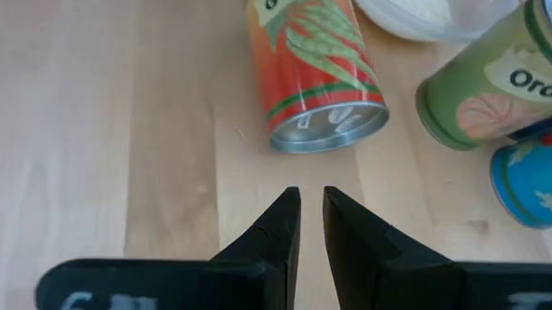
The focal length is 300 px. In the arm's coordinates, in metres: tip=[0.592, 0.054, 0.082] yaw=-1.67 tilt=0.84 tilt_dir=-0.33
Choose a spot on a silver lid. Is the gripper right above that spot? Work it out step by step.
Silver lid: pixel (331, 127)
Going straight down, the gripper lands at: (270, 233)
Error right in the image ≈ 0.028 m
Error up in the image ≈ 0.055 m
Image right, in the arm's axes = (cos(yaw), sin(yaw)) = (cos(-1.67), sin(-1.67)) = (-0.099, -0.995)
Image up, in the arm's axes = (-sin(yaw), cos(yaw)) = (0.995, -0.099)
Move = error right × image right + error up × image up = 0.028 × (-0.099, -0.995) + 0.055 × (0.995, -0.099) = (0.052, -0.033) m
Target = tip + move = (0.592, 0.054) + (0.052, -0.033) = (0.644, 0.021) m
Length of the move = √(0.052² + (-0.033)²) = 0.062 m
Lined up (within 0.02 m)? 0.062 ≥ 0.02, so no
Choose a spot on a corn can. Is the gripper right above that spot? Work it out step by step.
Corn can: pixel (534, 165)
Going straight down, the gripper lands at: (270, 233)
Error right in the image ≈ 0.172 m
Error up in the image ≈ 0.044 m
Image right, in the arm's axes = (cos(yaw), sin(yaw)) = (cos(-1.67), sin(-1.67)) = (-0.099, -0.995)
Image up, in the arm's axes = (-sin(yaw), cos(yaw)) = (0.995, -0.099)
Move = error right × image right + error up × image up = 0.172 × (-0.099, -0.995) + 0.044 × (0.995, -0.099) = (0.027, -0.175) m
Target = tip + move = (0.592, 0.054) + (0.027, -0.175) = (0.619, -0.121) m
Length of the move = √(0.027² + (-0.175)²) = 0.177 m
Lined up (within 0.02 m)? 0.177 ≥ 0.02, so no
